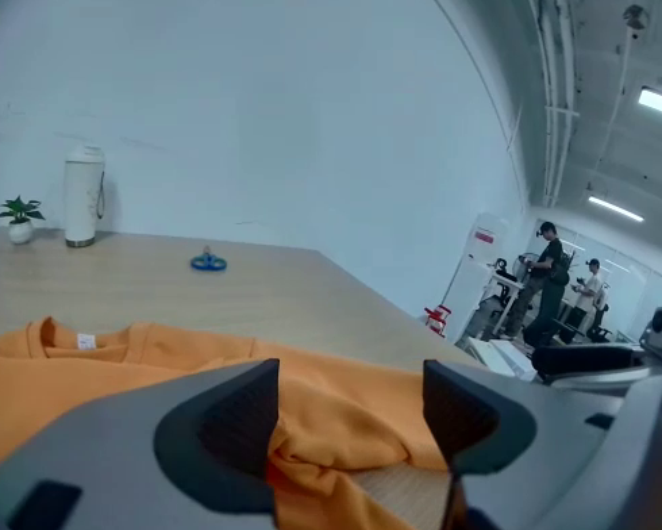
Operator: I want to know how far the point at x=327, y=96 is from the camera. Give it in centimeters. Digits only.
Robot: 53.4
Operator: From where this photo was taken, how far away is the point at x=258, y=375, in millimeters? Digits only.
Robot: 73
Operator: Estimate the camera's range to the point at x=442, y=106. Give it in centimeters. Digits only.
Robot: 80.0
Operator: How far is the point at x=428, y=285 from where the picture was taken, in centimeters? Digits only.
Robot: 148.0
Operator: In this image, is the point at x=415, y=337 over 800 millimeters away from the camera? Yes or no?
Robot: No
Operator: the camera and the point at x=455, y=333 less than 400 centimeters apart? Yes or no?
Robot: Yes
